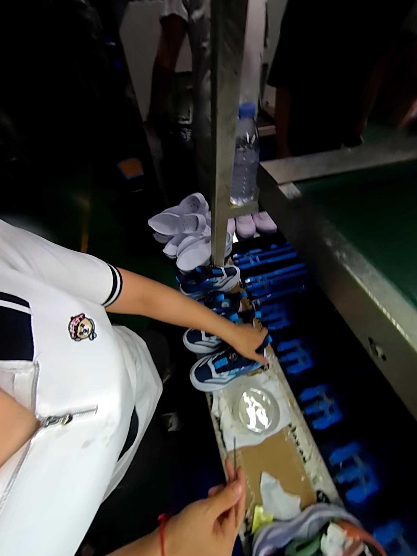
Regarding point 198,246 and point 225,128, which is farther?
point 198,246

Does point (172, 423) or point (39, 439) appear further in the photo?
point (172, 423)

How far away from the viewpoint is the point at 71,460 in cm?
16.7

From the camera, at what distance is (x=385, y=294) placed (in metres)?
0.263

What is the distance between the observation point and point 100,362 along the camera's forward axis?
8.37 inches

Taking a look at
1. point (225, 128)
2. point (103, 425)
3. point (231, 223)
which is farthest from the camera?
point (231, 223)

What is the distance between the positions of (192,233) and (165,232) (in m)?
0.121

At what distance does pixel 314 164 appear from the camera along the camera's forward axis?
16.88 inches

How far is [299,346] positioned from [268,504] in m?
0.386

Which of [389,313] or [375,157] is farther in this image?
[375,157]

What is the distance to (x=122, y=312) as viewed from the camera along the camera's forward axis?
1.115 feet

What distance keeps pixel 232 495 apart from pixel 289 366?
39.8 centimetres

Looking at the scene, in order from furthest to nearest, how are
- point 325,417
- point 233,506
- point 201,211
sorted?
point 201,211 → point 325,417 → point 233,506

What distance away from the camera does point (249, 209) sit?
51.3cm

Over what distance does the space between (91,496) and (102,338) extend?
0.138 metres

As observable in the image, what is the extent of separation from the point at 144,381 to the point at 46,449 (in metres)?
0.231

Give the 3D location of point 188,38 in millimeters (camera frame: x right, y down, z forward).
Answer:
(-84, -993, 770)

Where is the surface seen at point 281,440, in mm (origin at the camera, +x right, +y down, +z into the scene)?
(187, 414, 473)

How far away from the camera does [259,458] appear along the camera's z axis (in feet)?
1.485

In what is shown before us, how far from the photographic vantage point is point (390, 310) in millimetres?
253

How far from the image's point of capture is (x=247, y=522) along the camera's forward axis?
0.399 m

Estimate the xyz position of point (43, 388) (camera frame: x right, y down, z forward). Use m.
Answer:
(-0.149, 0.099, 0.168)

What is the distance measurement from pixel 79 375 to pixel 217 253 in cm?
56.0
